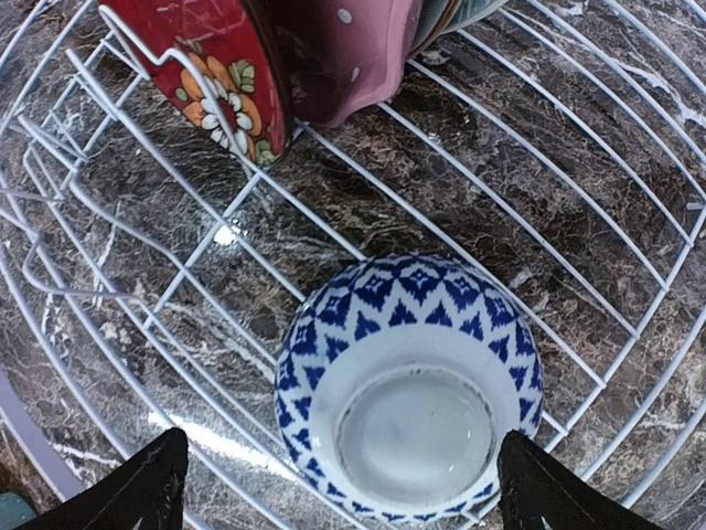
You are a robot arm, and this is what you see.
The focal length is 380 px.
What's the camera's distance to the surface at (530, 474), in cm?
7.1 cm
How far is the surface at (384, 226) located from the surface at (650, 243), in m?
0.153 m
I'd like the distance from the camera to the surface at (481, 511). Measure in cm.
17.3 cm
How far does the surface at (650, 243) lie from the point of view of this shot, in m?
0.163 m
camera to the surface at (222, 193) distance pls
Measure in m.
0.199 m
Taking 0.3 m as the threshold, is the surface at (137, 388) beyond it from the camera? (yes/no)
no
